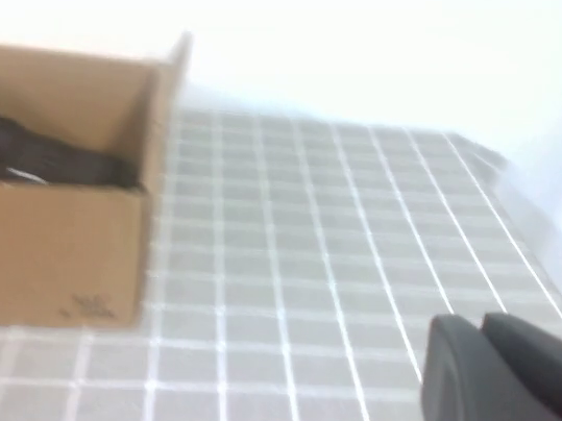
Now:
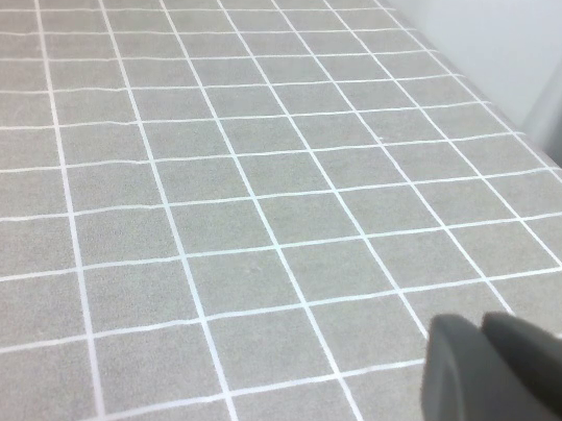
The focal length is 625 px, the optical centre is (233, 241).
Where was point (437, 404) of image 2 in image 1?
on the gripper
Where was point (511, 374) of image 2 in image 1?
on the gripper
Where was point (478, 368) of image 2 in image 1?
on the gripper
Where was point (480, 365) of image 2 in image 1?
on the gripper
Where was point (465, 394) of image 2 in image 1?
on the gripper
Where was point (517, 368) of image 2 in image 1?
on the gripper
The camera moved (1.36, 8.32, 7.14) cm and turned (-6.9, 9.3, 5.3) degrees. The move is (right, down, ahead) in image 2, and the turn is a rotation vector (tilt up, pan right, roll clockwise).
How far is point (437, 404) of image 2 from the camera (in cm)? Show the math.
In image 1: it moves with the camera, so can't triangulate
Estimated depth ~ 11.1 cm
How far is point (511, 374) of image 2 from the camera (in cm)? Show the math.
In image 1: it moves with the camera, so can't triangulate
Estimated depth ~ 9.3 cm
